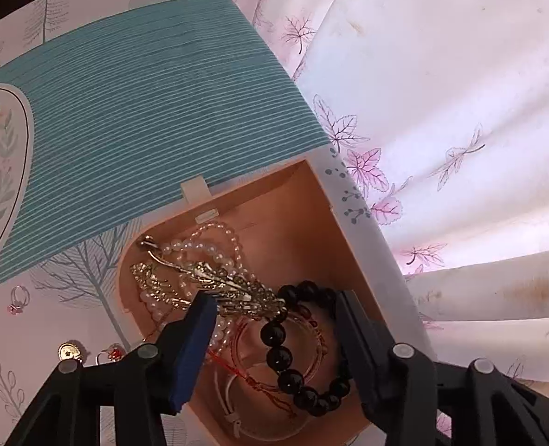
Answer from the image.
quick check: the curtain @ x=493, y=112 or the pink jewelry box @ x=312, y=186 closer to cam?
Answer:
The pink jewelry box
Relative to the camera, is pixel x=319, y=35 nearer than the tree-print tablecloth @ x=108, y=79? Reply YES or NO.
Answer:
NO
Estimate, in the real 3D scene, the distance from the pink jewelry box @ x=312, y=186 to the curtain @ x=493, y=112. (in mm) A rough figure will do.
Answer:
213 mm
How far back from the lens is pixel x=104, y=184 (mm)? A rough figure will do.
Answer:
181 mm
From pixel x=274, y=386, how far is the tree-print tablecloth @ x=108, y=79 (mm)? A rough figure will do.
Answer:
284 mm
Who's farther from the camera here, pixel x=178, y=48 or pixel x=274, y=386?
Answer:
Pixel x=178, y=48
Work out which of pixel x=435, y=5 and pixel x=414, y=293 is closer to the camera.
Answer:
Pixel x=435, y=5
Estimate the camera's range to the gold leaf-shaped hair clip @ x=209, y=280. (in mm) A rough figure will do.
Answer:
180 mm
